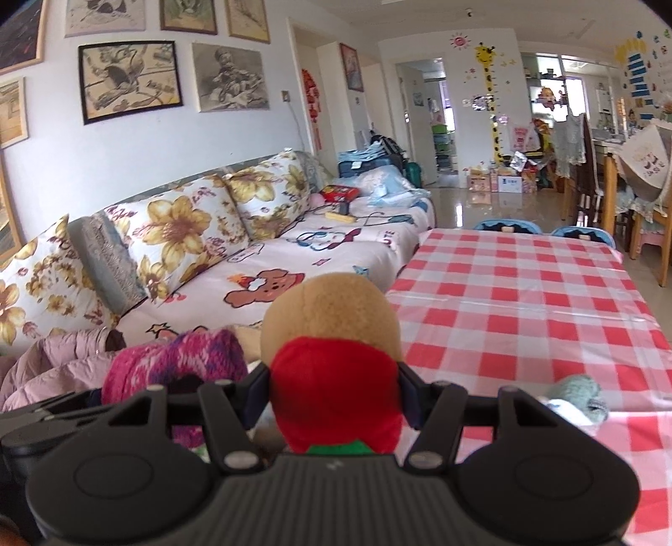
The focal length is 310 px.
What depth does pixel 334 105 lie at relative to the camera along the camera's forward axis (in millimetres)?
2527

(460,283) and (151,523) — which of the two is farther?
(460,283)

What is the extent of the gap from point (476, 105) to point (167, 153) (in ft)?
11.666

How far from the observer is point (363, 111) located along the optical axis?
2751 millimetres

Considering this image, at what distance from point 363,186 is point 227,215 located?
92.3 cm

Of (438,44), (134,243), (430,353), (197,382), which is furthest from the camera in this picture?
(438,44)

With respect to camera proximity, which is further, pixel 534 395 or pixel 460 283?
pixel 460 283

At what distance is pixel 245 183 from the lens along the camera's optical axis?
122.6cm

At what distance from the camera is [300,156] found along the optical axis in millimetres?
1770

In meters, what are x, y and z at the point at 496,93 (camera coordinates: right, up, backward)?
(1.967, 2.452, -2.838)

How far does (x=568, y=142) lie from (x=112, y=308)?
2566mm

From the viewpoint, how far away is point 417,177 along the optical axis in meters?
1.794

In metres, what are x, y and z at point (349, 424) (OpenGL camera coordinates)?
(0.005, -0.046, -0.106)

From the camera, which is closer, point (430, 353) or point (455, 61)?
point (430, 353)

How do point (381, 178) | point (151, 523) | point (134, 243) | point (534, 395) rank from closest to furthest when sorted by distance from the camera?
point (151, 523) → point (534, 395) → point (134, 243) → point (381, 178)

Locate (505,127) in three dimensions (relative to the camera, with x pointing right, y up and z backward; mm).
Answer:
(2070, 2036, -2981)

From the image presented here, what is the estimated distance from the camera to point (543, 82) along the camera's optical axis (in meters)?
2.887

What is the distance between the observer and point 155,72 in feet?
3.122

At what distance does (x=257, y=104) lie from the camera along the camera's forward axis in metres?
1.555

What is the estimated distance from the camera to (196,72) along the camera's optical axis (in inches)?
44.59

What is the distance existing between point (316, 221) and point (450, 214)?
1886 millimetres

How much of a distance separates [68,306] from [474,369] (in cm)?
95.2

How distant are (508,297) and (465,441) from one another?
0.327 metres
